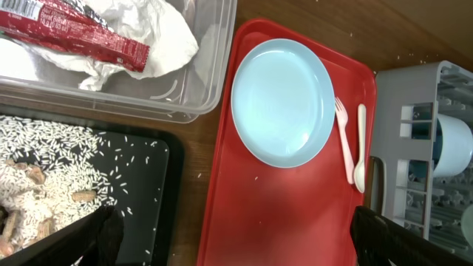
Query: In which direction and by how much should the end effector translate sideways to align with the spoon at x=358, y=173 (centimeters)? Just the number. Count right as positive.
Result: 21.4
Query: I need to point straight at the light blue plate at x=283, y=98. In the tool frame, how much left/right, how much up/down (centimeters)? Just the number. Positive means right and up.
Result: [7.1, -4.0]
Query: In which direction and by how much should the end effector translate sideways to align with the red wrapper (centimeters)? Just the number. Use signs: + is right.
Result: -16.7
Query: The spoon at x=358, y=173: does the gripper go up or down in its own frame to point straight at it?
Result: down
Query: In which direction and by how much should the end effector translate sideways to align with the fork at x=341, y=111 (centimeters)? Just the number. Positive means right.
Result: 17.7
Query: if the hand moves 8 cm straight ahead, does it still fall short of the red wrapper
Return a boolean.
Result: true
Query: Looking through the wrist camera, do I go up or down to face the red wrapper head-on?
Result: up
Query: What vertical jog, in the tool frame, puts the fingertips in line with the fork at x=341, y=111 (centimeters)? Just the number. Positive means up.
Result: -7.3
